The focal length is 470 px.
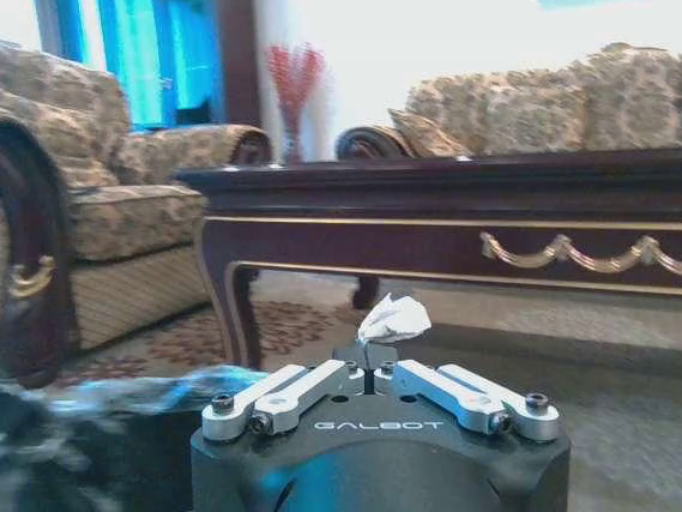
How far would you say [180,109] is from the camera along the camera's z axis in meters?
3.224

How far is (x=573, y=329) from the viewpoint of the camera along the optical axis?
54.88 inches

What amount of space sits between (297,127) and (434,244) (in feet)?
8.020

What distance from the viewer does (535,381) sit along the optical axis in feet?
3.563

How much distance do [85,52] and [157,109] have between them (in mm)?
796

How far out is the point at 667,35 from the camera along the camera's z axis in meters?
2.256

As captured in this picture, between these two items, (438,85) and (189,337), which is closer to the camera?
(189,337)

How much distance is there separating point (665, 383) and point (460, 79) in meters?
1.856

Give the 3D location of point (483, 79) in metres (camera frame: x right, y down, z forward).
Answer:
(0.732, -0.907, 2.388)

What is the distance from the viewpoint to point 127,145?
1.937 metres

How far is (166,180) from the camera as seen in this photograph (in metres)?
1.780

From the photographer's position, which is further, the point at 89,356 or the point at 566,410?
the point at 89,356

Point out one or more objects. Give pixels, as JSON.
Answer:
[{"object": "trash", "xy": [393, 317]}]

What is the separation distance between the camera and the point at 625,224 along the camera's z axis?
0.665 metres

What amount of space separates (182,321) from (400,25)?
7.216ft

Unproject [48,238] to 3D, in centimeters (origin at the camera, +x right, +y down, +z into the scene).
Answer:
(-71.0, -4.4, 112.9)

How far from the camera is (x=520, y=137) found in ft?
7.116

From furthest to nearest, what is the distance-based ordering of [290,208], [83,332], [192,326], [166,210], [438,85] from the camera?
1. [438,85]
2. [192,326]
3. [166,210]
4. [83,332]
5. [290,208]
